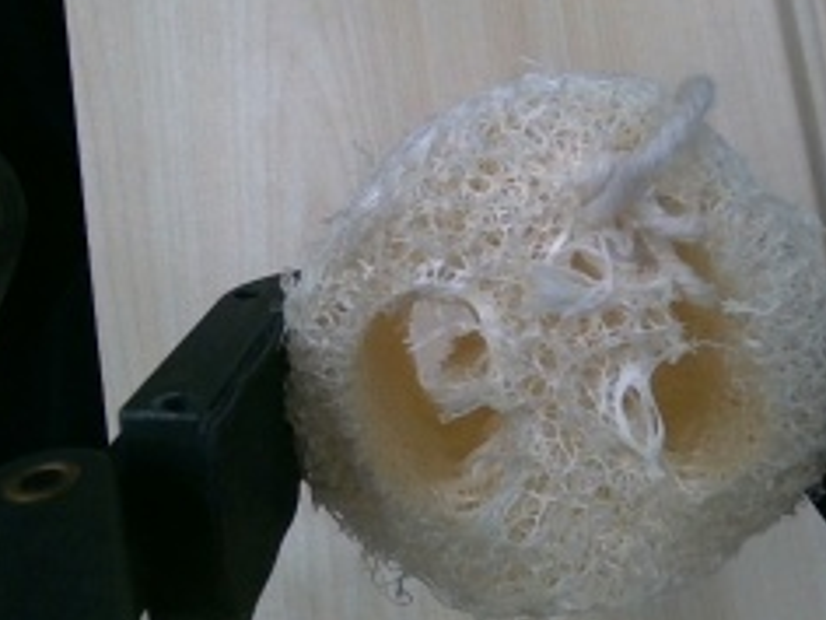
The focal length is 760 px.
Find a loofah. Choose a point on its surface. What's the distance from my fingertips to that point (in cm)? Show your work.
Where the fingertips would meet: at (530, 324), depth ≈ 11.2 cm
Loofah: at (568, 387), depth ≈ 6.9 cm
Ahead = object depth − fingertip depth = 6.9 − 11.2 = -4.3 cm
Right of the fingertips ≈ 0.0 cm
Down from the fingertips ≈ 0.3 cm
Total distance = √(ahead² + right² + down²) = √((-4.3)² + 0.0² + 0.3²) = 4.3 cm
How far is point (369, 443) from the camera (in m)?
0.074
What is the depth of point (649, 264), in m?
0.067
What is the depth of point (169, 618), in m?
0.069
